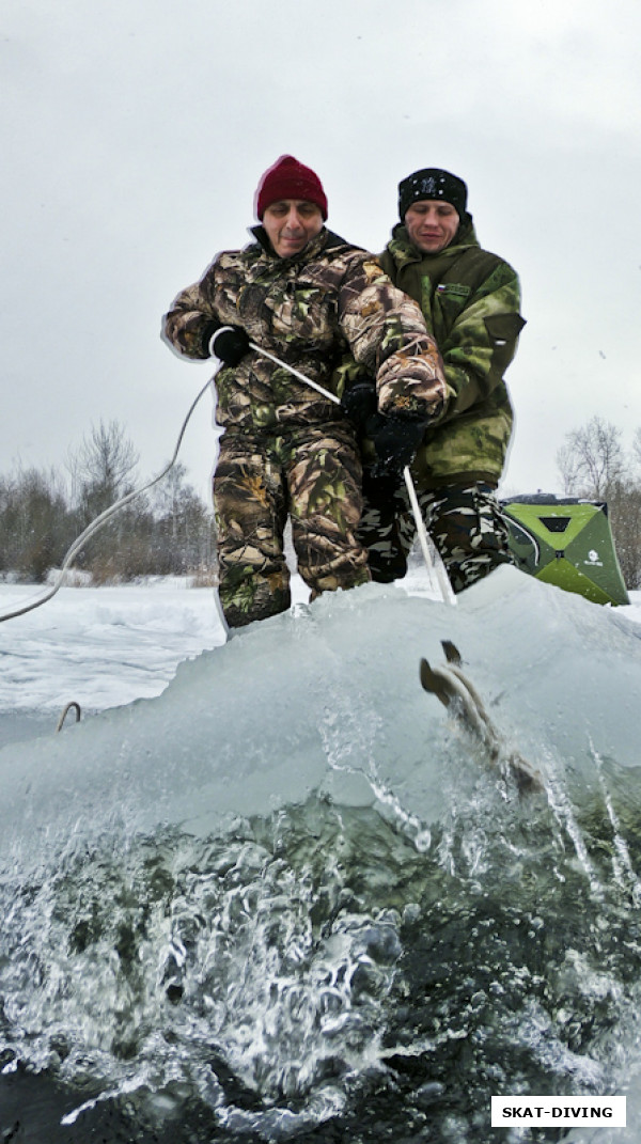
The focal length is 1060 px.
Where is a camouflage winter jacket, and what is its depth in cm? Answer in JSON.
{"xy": [308, 334], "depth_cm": 355.8}
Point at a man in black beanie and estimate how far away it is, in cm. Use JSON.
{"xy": [471, 380], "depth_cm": 370.4}
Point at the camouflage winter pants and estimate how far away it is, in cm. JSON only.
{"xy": [265, 512], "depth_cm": 354.3}
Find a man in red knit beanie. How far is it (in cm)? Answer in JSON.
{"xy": [287, 413], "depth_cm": 353.1}
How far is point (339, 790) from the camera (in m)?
2.431
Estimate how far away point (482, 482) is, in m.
3.700
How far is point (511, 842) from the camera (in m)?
2.350
